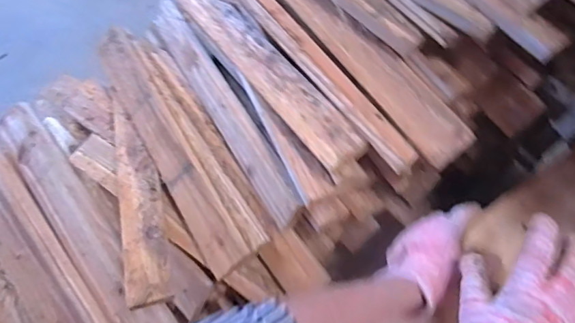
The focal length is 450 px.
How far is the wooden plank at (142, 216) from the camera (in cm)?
72.6
